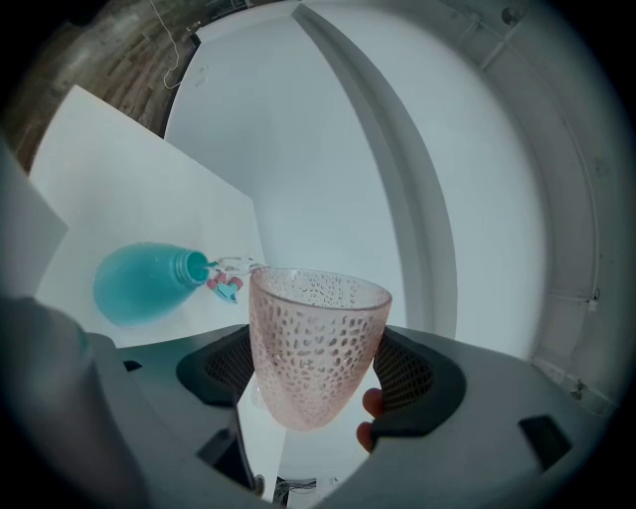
Operator: Estimate the distance from the camera to the pink dimpled cup @ (316, 339). (in cm)
Robot: 5.6 cm
Operator: what depth is point (402, 304) at
(in cm)
Robot: 59.8 cm
Operator: depth of point (336, 179)
(in cm)
Robot: 59.6 cm
Operator: What depth would a depth sensor at the camera report for point (388, 145)? (in cm)
Robot: 58.0 cm
